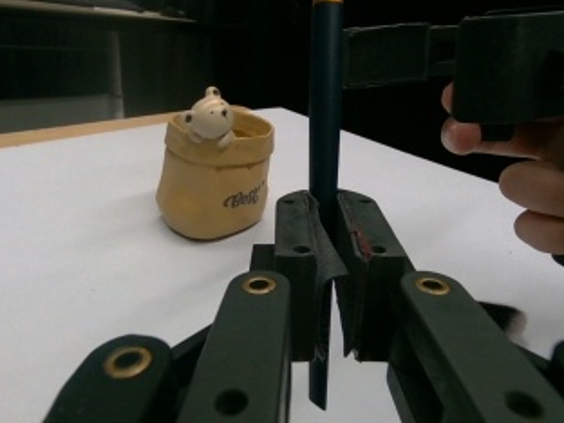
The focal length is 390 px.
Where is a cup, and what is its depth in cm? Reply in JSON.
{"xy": [214, 174], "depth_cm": 26.0}
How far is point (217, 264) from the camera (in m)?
0.264
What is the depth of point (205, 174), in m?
0.259
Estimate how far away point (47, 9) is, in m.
1.056
